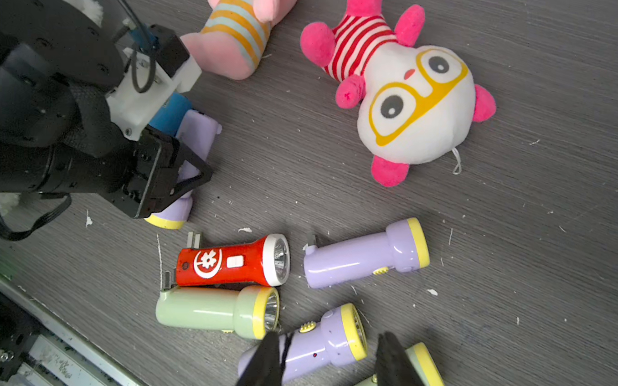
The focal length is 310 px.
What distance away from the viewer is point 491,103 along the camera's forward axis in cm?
28.6

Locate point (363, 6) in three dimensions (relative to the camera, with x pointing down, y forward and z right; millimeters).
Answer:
(-185, 310, 58)

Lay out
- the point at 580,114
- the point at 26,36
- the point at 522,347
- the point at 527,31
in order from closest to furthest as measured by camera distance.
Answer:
the point at 26,36, the point at 522,347, the point at 580,114, the point at 527,31

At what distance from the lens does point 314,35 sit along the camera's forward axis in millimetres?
312

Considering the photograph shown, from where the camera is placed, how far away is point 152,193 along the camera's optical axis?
279 millimetres

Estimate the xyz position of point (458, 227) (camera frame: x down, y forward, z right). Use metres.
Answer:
(0.034, 0.311, 0.157)

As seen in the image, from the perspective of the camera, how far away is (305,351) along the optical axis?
288mm

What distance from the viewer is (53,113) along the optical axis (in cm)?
17.5

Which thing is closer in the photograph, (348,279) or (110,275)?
(348,279)

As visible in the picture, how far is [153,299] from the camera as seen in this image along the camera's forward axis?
0.372 m

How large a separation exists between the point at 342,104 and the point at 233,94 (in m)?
0.164

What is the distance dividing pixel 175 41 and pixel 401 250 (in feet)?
0.844

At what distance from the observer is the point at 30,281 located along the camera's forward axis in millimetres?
410

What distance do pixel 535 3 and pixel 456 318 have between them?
1.184 ft

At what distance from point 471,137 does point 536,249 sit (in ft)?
0.406

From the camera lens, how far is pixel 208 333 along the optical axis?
1.146ft

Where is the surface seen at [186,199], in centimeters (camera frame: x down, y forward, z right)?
(0.6, 35.9, -13.6)

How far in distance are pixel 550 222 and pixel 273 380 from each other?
1.084 feet

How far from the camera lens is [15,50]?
0.155 m

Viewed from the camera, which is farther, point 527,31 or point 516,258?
point 527,31

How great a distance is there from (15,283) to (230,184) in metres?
0.287

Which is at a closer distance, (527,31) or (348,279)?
(348,279)

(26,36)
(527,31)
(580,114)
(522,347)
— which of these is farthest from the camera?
(527,31)
